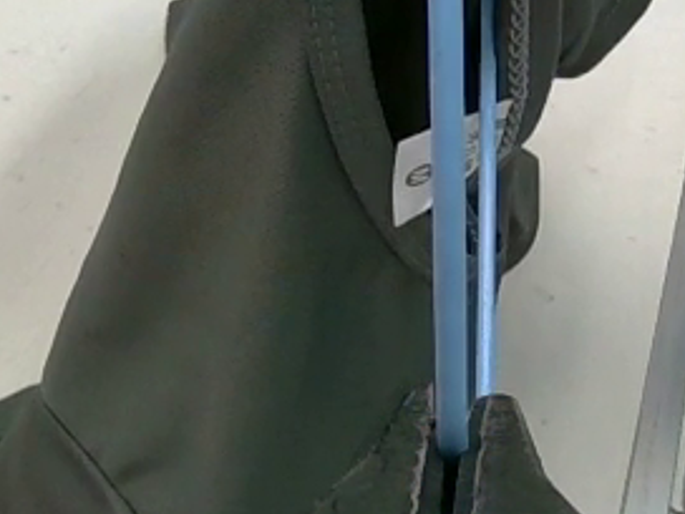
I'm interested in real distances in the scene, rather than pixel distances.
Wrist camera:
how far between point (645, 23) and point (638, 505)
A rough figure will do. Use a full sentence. The distance of point (645, 23) from point (638, 505) is about 33cm.
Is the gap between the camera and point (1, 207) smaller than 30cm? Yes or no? no
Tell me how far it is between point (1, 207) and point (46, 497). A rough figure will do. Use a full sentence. Point (1, 207) and point (46, 497) sit about 16cm from each other.
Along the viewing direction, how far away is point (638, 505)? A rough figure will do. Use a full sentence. Point (638, 505) sits 39cm from the camera.
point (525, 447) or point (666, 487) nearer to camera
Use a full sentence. Out of point (525, 447) and point (666, 487), closest to the camera is point (525, 447).
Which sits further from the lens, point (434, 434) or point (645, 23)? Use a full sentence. Of point (645, 23) and point (434, 434), the more distant from the viewpoint is point (645, 23).
